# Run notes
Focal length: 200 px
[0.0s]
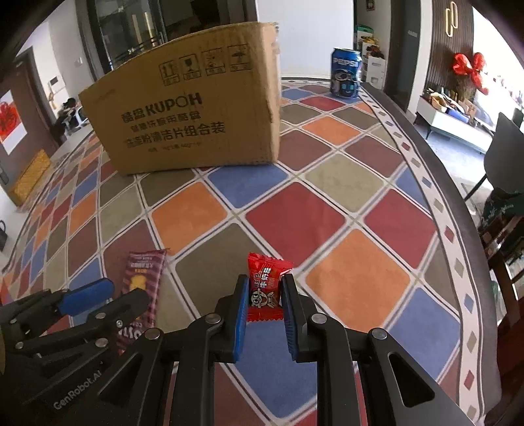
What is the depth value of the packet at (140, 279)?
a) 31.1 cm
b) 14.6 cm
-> b
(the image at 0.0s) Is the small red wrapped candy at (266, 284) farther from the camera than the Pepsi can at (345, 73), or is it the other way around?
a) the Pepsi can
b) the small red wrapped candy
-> a
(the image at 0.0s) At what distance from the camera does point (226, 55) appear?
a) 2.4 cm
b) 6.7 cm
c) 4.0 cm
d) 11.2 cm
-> d
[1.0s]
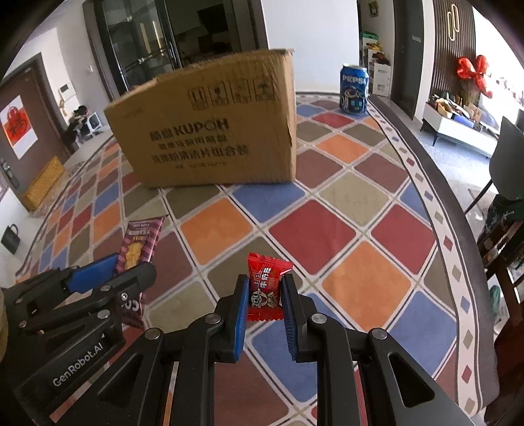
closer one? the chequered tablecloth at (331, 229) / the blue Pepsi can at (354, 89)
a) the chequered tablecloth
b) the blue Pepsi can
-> a
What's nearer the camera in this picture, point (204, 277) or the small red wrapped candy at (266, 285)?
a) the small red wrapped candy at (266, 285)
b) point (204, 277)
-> a
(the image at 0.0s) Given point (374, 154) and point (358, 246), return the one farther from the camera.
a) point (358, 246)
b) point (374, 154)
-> b
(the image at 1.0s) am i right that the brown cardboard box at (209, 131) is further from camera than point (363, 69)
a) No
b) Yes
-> a
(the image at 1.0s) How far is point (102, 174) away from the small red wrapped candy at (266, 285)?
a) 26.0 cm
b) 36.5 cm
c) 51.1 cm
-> c
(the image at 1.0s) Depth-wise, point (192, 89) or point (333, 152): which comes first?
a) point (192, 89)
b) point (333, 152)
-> a
